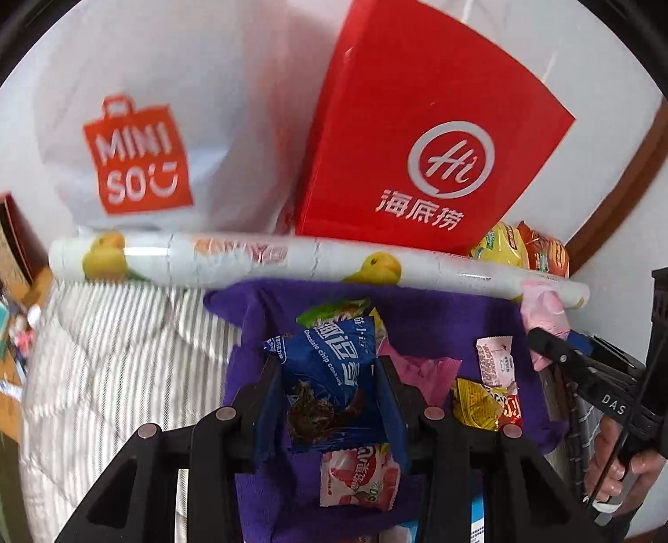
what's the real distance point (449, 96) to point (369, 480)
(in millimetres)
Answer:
Measured point to point, point (449, 96) and point (369, 480) are 294 millimetres apart.
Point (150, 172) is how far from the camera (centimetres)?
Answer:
Point (150, 172) is at a depth of 15.5 centimetres.
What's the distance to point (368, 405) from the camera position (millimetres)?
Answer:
Along the camera's viewing axis, point (368, 405) is 104 millimetres out.
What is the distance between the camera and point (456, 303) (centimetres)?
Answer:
In camera coordinates, point (456, 303) has a depth of 28.0 centimetres.
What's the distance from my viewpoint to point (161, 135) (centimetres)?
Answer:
Point (161, 135) is at a depth of 13.5 centimetres.
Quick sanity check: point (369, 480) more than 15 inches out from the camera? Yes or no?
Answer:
No.
